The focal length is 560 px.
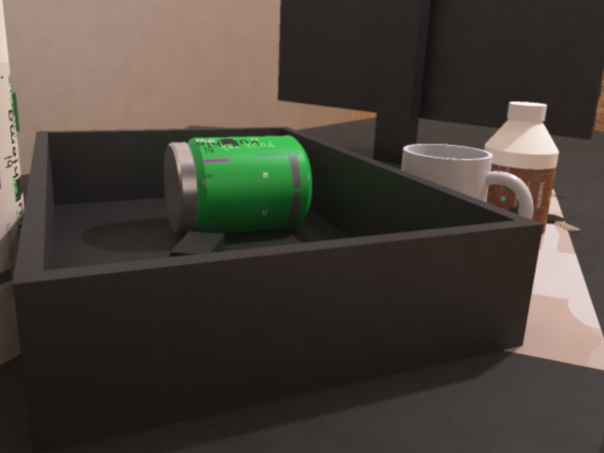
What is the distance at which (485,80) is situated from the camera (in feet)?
2.318

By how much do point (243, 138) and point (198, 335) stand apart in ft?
0.861

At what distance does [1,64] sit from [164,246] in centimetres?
21.4

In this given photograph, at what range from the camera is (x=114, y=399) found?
23.5 cm

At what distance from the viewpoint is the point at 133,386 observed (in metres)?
0.237

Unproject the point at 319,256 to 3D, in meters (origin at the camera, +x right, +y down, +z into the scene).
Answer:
(0.008, 0.014, 0.255)

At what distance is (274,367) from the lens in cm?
26.3

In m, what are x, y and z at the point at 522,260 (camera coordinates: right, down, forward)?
(0.121, 0.019, 0.308)

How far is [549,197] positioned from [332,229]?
189 millimetres

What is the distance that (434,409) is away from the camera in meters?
0.268

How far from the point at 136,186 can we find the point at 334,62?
1.364 feet

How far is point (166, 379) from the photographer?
24.2cm

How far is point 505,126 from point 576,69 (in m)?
0.231

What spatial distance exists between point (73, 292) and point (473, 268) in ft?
0.640

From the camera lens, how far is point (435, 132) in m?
1.193

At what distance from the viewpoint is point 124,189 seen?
22.65 inches

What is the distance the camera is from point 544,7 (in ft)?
2.108

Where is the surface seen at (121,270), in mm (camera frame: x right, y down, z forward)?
(-71, 18, 221)
